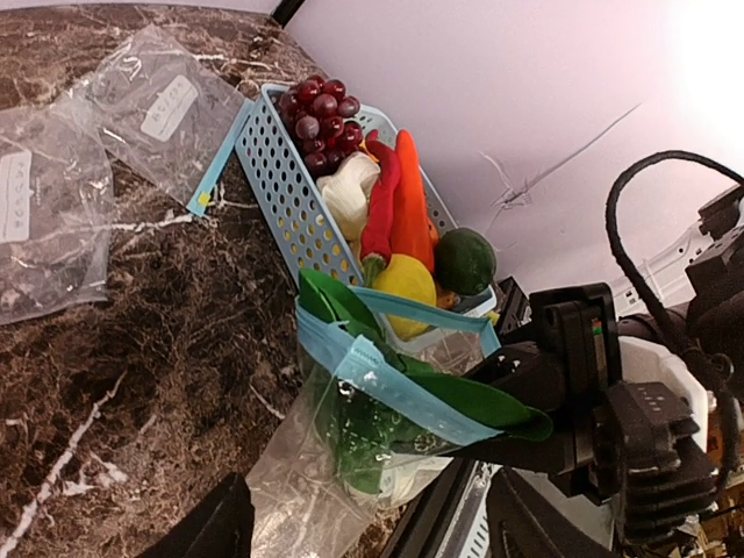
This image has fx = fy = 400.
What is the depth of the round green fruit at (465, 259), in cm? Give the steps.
Real size ≈ 7.3 cm
Opposite edges: (465, 228), (465, 295)
Apparent size = 295 − 228 = 67 px
Depth = focal length × real size / apparent size = 400 × 7.3 / 67 = 43.6 cm
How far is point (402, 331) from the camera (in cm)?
30.3
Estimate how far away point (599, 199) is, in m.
0.606
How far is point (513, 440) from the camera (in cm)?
14.0
